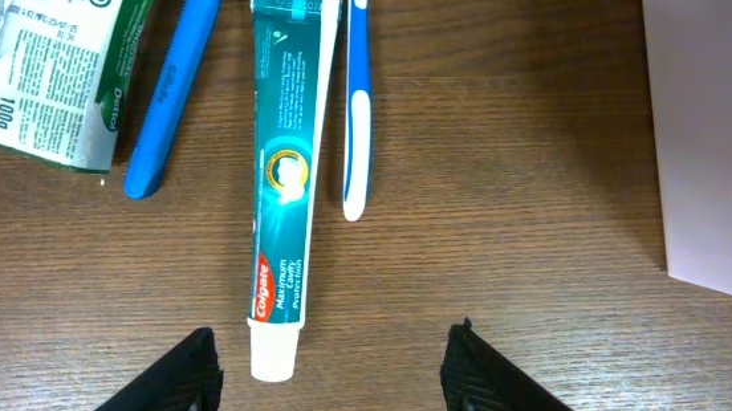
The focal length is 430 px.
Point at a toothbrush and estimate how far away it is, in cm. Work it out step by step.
Pixel: (199, 11)
Edge pixels: (162, 71), (193, 82)
Span in pixels = √((193 - 162)² + (82 - 71)²) = 33 px
Real span ≈ 1.1 cm
Distance = focal length × real span / span in pixels = 430 × 1.1 / 33 = 14.3 cm
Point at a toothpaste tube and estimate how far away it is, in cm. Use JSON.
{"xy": [297, 19], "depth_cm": 16.2}
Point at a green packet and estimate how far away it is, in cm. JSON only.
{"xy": [40, 77], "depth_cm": 13.9}
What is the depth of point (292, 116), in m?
0.156
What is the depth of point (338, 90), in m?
0.172
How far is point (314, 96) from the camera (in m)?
0.159
